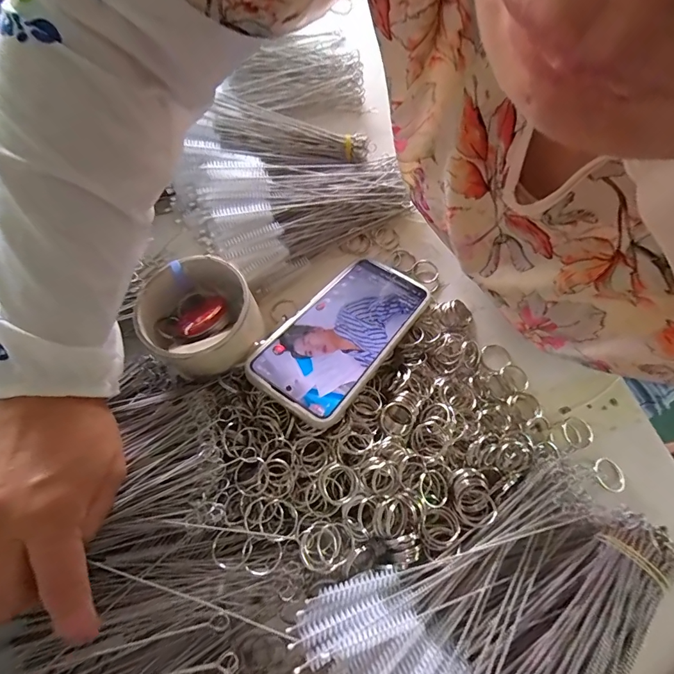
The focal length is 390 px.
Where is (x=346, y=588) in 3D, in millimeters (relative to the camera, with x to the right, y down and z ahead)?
(6, 152, 234)

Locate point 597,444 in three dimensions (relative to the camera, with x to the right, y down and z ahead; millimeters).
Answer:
(205, 85, 304)

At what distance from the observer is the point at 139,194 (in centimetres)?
23.9

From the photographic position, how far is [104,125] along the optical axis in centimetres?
21.2

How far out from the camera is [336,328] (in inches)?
12.22

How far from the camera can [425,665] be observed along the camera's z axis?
217 mm

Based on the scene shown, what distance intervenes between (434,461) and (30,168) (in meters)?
0.297

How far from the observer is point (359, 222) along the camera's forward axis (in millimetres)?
378

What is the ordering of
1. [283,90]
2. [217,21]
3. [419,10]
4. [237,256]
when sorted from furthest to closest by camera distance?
1. [283,90]
2. [237,256]
3. [217,21]
4. [419,10]

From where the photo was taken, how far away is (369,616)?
0.224m

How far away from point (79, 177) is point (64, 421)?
132 mm

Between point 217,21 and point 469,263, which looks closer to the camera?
point 217,21

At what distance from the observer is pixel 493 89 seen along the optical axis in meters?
0.197

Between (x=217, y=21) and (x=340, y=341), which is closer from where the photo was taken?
(x=217, y=21)

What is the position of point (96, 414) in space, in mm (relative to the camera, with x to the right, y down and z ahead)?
(-138, 45, 222)

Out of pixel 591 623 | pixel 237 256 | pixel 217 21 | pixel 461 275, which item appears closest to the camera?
pixel 217 21

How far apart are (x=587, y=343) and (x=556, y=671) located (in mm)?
185

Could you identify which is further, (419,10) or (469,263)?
(469,263)

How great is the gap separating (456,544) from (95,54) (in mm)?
350

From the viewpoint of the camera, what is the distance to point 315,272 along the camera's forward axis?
376 millimetres

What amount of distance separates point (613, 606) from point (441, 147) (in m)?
0.300

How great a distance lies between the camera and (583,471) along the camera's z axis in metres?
0.293

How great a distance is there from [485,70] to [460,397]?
8.38 inches
